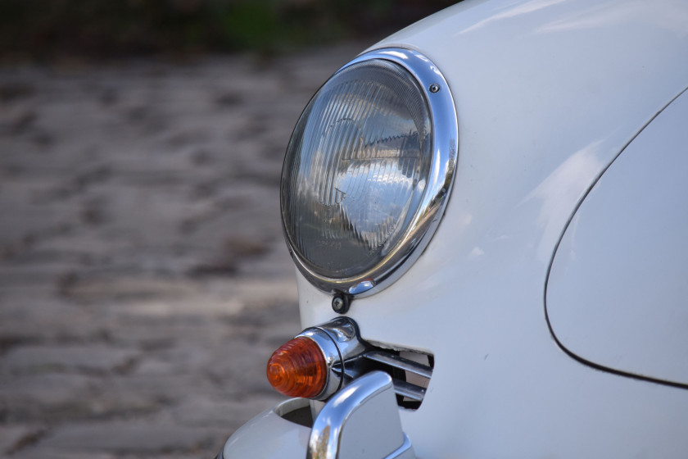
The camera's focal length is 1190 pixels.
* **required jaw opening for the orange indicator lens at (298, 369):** 4.7 cm
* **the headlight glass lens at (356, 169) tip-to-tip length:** 17.3 cm
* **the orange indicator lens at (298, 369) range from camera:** 90.5 cm
